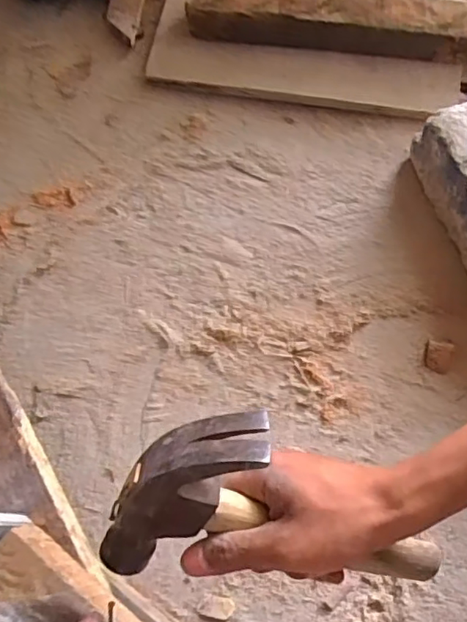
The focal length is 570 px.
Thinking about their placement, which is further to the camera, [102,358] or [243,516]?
[102,358]

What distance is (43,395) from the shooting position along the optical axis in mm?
555

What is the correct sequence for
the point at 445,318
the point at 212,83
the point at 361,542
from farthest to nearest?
the point at 212,83
the point at 445,318
the point at 361,542

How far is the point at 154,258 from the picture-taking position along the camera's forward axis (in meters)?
0.601

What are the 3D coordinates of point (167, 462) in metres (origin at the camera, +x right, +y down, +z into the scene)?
(-0.032, 0.078, 0.293)

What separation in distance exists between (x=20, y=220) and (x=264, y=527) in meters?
0.451

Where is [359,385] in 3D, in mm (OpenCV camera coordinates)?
(120, 71, 518)

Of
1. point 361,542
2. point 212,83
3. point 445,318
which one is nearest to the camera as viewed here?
point 361,542

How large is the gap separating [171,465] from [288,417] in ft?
0.789

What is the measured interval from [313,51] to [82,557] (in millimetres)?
563

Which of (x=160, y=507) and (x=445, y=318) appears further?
(x=445, y=318)

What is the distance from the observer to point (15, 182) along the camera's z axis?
2.163 feet

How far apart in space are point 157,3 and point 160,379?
47.8 cm

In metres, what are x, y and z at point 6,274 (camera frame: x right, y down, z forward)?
(-0.218, -0.033, 0.612)

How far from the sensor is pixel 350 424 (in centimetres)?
50.5

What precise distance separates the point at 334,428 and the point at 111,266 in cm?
27.8

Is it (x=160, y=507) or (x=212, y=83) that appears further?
(x=212, y=83)

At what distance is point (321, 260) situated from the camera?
577 millimetres

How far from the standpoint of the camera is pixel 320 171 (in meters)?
0.621

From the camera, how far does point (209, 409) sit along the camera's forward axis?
53.2 cm

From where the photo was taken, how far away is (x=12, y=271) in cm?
61.3

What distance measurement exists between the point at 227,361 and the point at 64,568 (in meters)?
0.220

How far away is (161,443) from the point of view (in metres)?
0.311
